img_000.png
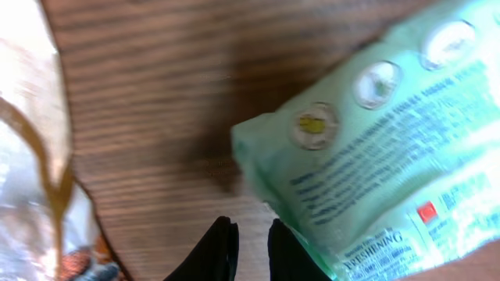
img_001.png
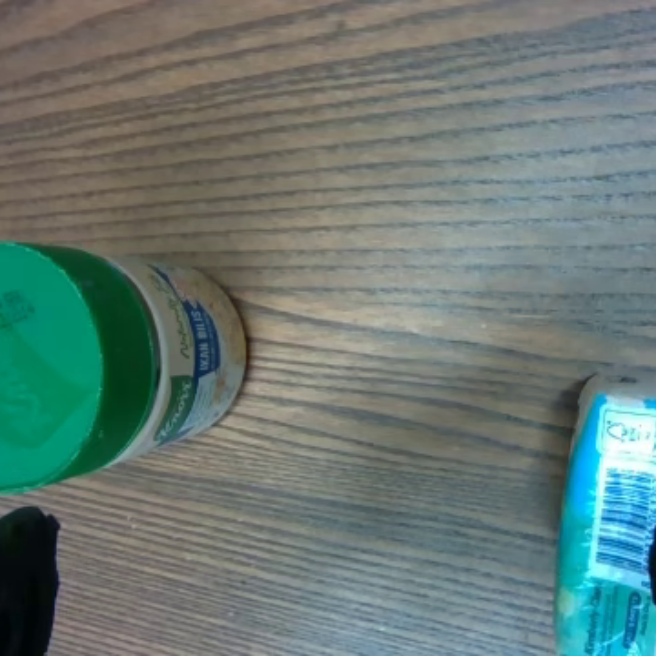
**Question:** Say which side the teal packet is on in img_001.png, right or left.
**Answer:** Right

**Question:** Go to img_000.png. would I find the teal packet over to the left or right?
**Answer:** Right

